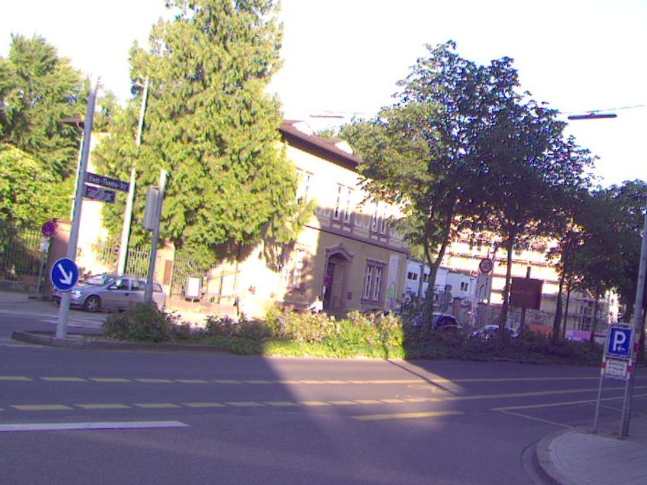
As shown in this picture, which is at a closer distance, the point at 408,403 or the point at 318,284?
the point at 408,403

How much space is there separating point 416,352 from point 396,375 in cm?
537

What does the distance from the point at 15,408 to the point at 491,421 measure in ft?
23.1

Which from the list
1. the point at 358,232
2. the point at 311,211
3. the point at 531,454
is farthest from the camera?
the point at 358,232

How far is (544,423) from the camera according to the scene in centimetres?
1309

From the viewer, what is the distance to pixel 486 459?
354 inches

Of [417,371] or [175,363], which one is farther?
[417,371]

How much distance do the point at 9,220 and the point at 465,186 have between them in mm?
33311

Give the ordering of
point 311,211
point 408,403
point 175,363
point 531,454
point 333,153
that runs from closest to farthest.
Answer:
point 531,454 → point 408,403 → point 175,363 → point 311,211 → point 333,153

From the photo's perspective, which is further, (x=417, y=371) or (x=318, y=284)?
(x=318, y=284)

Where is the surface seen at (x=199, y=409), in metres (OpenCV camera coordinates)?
(-1.49, 2.00, 9.74)

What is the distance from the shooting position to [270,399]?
11.6 metres

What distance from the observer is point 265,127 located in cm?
3845

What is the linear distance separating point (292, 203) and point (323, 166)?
9.94m

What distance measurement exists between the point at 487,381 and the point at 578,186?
17.7 meters

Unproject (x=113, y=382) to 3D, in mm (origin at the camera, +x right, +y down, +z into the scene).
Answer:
(-2868, 1919, 11350)

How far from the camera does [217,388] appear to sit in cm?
1220

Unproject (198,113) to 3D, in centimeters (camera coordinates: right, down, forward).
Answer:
(-544, -553, 3732)

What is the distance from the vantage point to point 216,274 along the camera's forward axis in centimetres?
4500

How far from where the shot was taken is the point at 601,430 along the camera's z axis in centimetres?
1177

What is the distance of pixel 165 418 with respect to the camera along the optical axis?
29.4 ft

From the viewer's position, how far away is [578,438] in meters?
10.7

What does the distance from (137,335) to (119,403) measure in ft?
21.6
